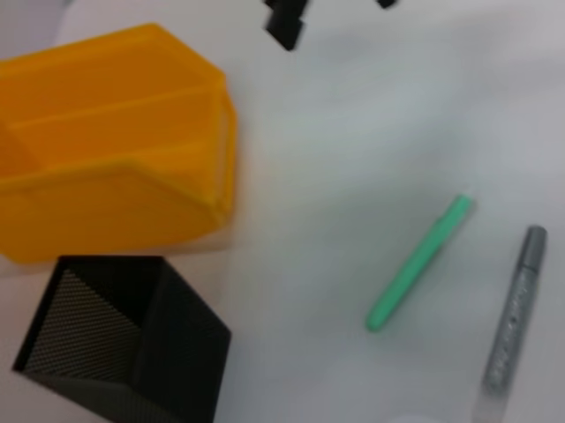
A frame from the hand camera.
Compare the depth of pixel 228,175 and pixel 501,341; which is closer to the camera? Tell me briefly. Comparing pixel 228,175 with pixel 501,341, the nearer to the camera is pixel 501,341.
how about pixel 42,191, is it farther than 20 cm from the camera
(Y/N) Y.
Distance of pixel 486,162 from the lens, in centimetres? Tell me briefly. The depth of pixel 486,162 is 40.6 cm.
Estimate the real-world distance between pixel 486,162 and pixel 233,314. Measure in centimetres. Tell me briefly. The distance of pixel 486,162 from pixel 233,314 is about 22.0 cm.
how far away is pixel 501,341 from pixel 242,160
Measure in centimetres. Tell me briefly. Pixel 242,160 and pixel 501,341 are 25.7 cm apart.
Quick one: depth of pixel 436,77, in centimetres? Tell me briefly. In camera coordinates, pixel 436,77 has a depth of 46.7 cm.
